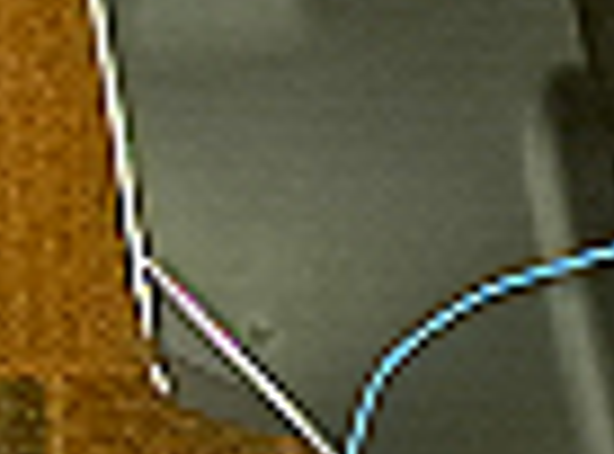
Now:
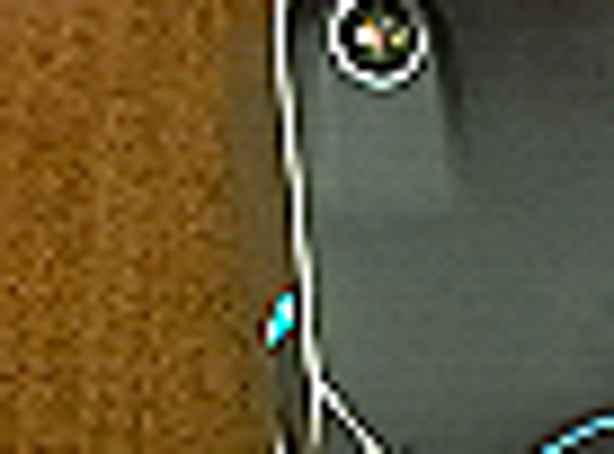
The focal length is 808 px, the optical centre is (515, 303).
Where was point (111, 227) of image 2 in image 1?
[18, 118]
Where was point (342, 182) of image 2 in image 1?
[159, 13]
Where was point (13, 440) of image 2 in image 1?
out of view
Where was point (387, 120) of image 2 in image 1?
out of view
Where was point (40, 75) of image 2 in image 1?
out of view
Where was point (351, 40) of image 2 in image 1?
out of view
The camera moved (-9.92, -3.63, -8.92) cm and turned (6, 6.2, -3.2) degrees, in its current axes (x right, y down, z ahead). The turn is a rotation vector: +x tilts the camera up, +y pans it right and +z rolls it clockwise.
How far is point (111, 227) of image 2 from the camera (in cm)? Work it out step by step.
Same point in image 1: (18, 118)
Lens distortion: small
With the camera's turn undone = (18, 118) rotated by (-6, -6.2, 3.2) degrees = (-89, 164)
Parallax in x = -89 - 111 = -200 px
Pixels from centre = -89 - 515 = -604 px
Depth = (focal length × move right - pixels from centre × move ahead) / parallax = (808 × (-9.92) - (-604) × (-8.92)) / (-200) = (-8015.36 - 5387.68) / (-200) = -13403.04 / (-200) = 67.0 cm
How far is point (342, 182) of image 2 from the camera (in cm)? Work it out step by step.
Same point in image 1: (159, 13)
Lens distortion: small
With the camera's turn undone = (159, 13) rotated by (-6, -6.2, 3.2) degrees = (78, 71)
Parallax in x = 78 - 342 = -264 px
Pixels from centre = 78 - 515 = -437 px
Depth = (focal length × move right - pixels from centre × move ahead) / parallax = (808 × (-9.92) - (-437) × (-8.92)) / (-264) = (-8015.36 - 3898.04) / (-264) = -11913.4 / (-264) = 45.1 cm
